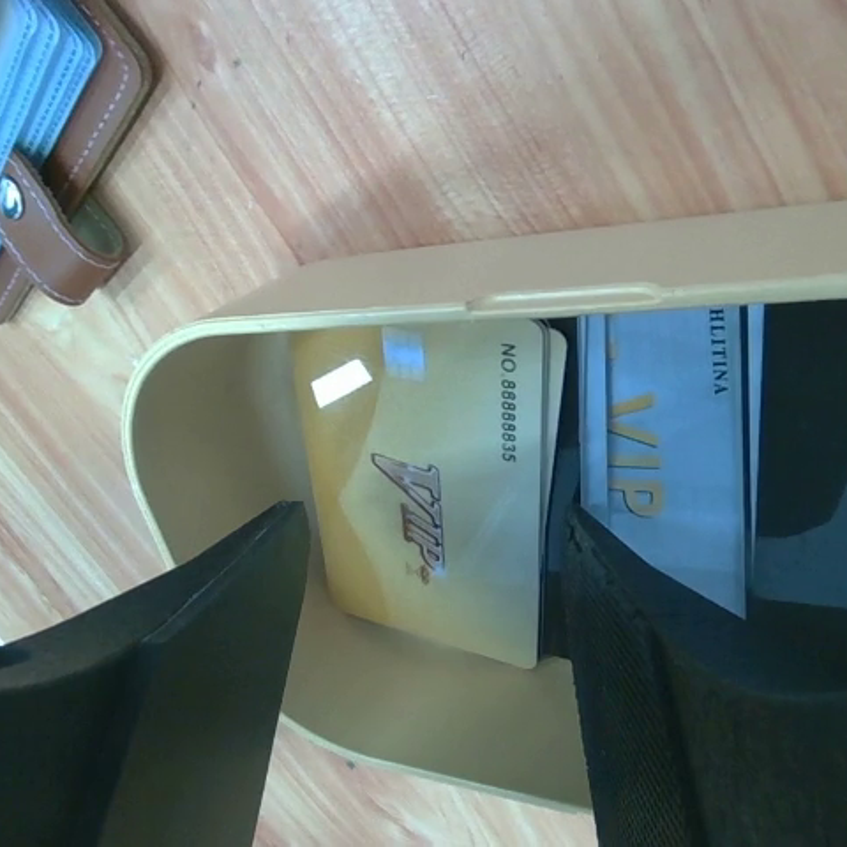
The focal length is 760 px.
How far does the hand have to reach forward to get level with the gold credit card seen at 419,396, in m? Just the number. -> 0.013
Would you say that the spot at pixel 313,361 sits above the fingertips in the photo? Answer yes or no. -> Yes
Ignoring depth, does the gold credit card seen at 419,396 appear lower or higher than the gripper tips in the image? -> Higher
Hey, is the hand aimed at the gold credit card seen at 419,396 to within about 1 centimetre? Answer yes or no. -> No
